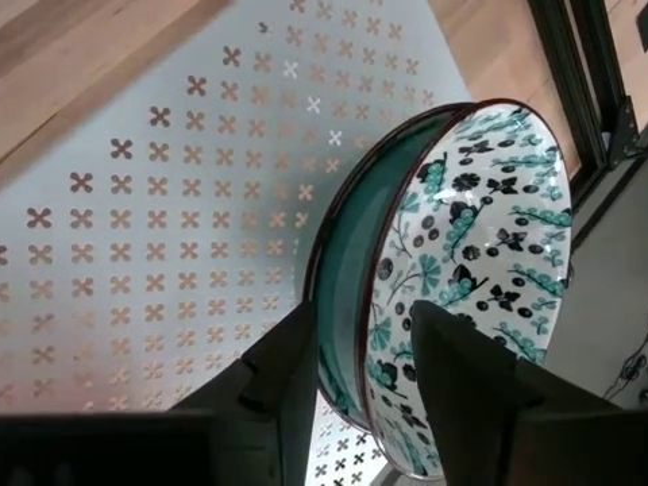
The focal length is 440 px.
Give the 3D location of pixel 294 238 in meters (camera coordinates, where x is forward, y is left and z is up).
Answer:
(0.178, 0.012, 0.002)

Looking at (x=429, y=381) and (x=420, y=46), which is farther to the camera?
(x=420, y=46)

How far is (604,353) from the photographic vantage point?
2.521 meters

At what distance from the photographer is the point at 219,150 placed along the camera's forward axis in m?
0.154

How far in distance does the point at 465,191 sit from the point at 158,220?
117 millimetres

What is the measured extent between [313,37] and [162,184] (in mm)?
76

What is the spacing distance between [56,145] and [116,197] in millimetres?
22

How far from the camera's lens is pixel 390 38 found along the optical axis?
0.582ft

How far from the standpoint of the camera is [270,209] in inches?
6.66

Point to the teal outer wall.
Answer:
(340, 311)

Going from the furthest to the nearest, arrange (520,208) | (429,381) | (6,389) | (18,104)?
(18,104) → (520,208) → (6,389) → (429,381)

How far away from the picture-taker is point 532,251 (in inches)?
7.11

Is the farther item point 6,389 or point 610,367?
point 610,367

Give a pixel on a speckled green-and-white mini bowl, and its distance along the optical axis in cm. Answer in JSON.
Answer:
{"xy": [481, 231], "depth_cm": 18.7}

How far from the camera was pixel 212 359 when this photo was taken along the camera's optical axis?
172 millimetres

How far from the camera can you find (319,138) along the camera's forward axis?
172mm

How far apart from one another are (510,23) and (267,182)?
1.156 feet

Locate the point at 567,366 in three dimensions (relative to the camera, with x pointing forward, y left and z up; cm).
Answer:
(232.7, -130.7, -66.2)

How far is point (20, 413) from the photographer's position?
0.141 meters
